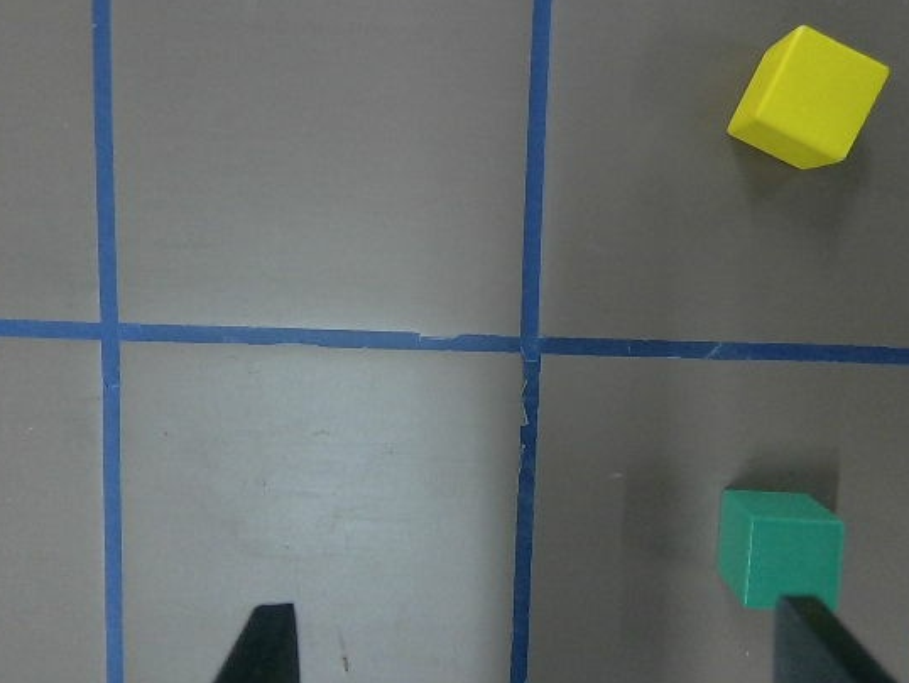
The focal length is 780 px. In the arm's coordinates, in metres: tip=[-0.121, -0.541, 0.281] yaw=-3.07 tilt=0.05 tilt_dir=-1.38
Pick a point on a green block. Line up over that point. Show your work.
Green block: pixel (781, 543)
Going straight down, the gripper lands at: (498, 405)
Offset right in the picture ≈ 0.143 m
Offset up in the picture ≈ -0.067 m
Picture right, in the arm's axes = (cos(yaw), sin(yaw)) = (cos(-3.07), sin(-3.07)) = (-0.997, -0.072)
Picture up, in the arm's axes = (-sin(yaw), cos(yaw)) = (0.072, -0.997)
Move = offset right * picture right + offset up * picture up = 0.143 * (-0.997, -0.072) + (-0.067) * (0.072, -0.997) = (-0.147, 0.057) m
New position = tip + move = (-0.121, -0.541) + (-0.147, 0.057) = (-0.268, -0.484) m
Distance to move = sqrt((-0.147)^2 + 0.057^2) = 0.158 m
Lined up before moving (within 0.02 m)? 0.158 >= 0.02, so no
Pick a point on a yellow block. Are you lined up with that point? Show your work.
Yellow block: pixel (811, 92)
Going straight down, the gripper lands at: (498, 405)
Offset right in the picture ≈ 0.154 m
Offset up in the picture ≈ 0.157 m
Picture right, in the arm's axes = (cos(yaw), sin(yaw)) = (cos(-3.07), sin(-3.07)) = (-0.997, -0.072)
Picture up, in the arm's axes = (-sin(yaw), cos(yaw)) = (0.072, -0.997)
Move = offset right * picture right + offset up * picture up = 0.154 * (-0.997, -0.072) + 0.157 * (0.072, -0.997) = (-0.142, -0.168) m
New position = tip + move = (-0.121, -0.541) + (-0.142, -0.168) = (-0.263, -0.709) m
Distance to move = sqrt((-0.142)^2 + (-0.168)^2) = 0.220 m
Lined up (within 0.02 m)? 0.220 >= 0.02, so no
